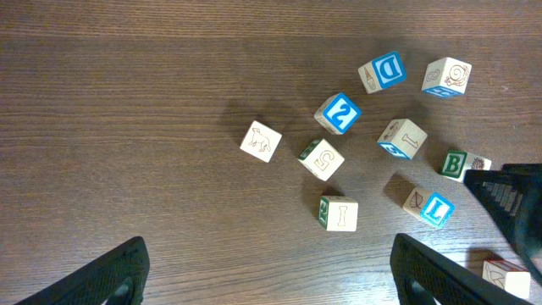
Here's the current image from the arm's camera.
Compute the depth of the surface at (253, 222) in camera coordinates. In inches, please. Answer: 11.6 inches
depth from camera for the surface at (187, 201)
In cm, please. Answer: 28.5 centimetres
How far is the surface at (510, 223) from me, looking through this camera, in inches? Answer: 8.6 inches
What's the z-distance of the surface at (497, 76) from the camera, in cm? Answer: 32.1 centimetres
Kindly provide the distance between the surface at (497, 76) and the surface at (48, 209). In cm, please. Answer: 51.2 centimetres
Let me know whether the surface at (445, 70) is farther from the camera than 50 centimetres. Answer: Nope
